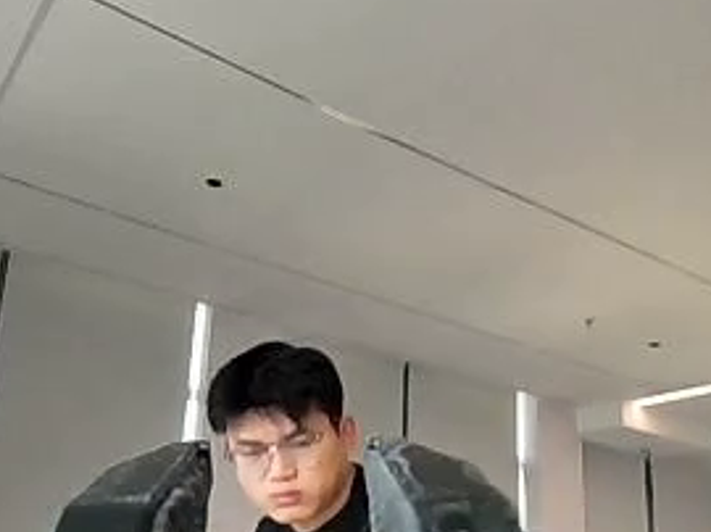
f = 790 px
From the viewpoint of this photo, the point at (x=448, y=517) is 7.1 cm away.
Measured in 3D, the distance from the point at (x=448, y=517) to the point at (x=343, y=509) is 112.9 cm.
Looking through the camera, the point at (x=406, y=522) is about 7.2 cm away.
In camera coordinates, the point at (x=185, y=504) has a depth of 7.8 cm.
